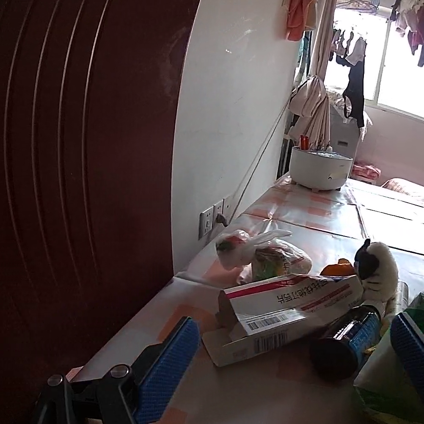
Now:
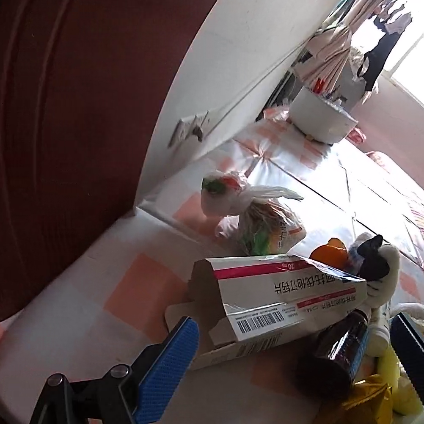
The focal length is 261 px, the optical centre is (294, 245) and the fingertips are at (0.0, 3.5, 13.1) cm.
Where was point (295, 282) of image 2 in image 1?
[296, 293]
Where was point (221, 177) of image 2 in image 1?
[226, 237]
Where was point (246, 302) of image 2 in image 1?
[255, 311]
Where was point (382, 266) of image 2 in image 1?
[373, 261]
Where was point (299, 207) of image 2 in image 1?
[309, 247]
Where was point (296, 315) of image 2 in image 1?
[300, 315]
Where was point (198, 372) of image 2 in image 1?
[227, 368]
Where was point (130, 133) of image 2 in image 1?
[153, 225]
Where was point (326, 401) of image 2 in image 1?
[348, 384]
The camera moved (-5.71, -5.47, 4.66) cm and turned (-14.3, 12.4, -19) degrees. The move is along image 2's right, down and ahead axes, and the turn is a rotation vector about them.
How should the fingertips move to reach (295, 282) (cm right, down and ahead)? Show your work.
In image 1: (296, 293)
Lens distortion: small
With the camera's turn undone = (296, 293) rotated by (14.3, -12.4, 19) degrees = (235, 217)
Shift in y = 217 - 282 = -65 px
Pixels from centre = 217 - 245 = -28 px
Depth = (focal length * move down - pixels from centre * move ahead) / shift = (261 * (-5.47) - (-28) * 4.66) / (-65) = (-1427.67 - (-130.48)) / (-65) = -1297.19 / (-65) = 20.0 cm
Right of the camera = (x - centre x) * depth / focal length = (295 - 294) * 20.0 / 261 = 0.1 cm
Down from the camera = (y - centre y) * depth / focal length = (282 - 245) * 20.0 / 261 = 2.8 cm
From the fingertips = (right, down, depth) - fingertips = (0.1, 2.8, 20.0) - (0.0, 3.5, 13.1) = (0.1, -0.7, 6.9) cm
Between the fingers? no
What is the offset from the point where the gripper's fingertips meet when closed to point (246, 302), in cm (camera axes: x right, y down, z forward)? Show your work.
In image 1: (255, 311)
Lens distortion: small
With the camera's turn undone = (255, 311) rotated by (14.3, -12.4, 19) degrees = (187, 221)
Shift in y = 221 - 302 = -81 px
Pixels from centre = 221 - 245 = -24 px
Depth = (focal length * move down - pixels from centre * move ahead) / shift = (261 * (-5.47) - (-24) * 4.66) / (-81) = (-1427.67 - (-111.84)) / (-81) = -1315.83 / (-81) = 16.2 cm
Right of the camera ≈ -3.1 cm
Down from the camera ≈ 3.7 cm
From the fingertips = (right, down, depth) - fingertips = (-3.1, 3.7, 16.2) - (0.0, 3.5, 13.1) = (-3.1, 0.2, 3.1) cm
Between the fingers? no
